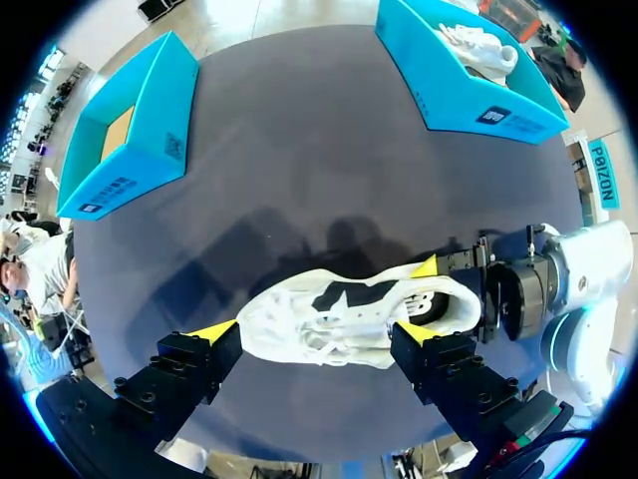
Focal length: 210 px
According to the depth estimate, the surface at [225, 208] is 28.9 cm from the camera.
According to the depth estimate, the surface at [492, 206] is 26.5 cm from the camera.
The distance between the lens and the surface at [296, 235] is 28.3 cm.
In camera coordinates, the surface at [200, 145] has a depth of 29.1 cm.
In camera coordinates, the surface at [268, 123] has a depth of 28.5 cm.
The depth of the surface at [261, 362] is 28.6 cm.
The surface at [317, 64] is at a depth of 28.1 cm.
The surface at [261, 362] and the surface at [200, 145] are 37.2 cm apart.
